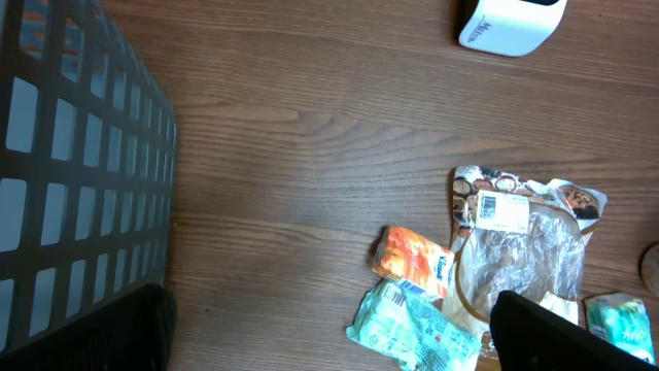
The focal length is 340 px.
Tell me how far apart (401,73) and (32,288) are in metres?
0.361

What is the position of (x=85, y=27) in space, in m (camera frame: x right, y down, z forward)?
(-0.119, -0.077, 0.161)

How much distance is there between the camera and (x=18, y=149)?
12.2 cm

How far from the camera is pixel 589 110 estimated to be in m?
0.398

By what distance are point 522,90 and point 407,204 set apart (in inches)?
7.75

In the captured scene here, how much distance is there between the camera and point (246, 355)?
344 millimetres

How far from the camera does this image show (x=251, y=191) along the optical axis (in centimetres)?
35.6

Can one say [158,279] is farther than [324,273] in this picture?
No

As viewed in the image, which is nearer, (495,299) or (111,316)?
(111,316)

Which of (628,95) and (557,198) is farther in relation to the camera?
(628,95)

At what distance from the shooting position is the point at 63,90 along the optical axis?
146mm

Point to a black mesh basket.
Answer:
(71, 155)

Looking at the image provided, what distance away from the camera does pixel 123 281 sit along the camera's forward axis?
0.743ft

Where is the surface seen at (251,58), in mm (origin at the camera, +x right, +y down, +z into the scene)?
(-88, -141, 367)

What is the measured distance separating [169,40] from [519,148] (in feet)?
1.353

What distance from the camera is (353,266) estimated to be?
0.360m

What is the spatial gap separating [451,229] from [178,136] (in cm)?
31.3

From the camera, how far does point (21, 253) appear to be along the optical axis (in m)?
0.128
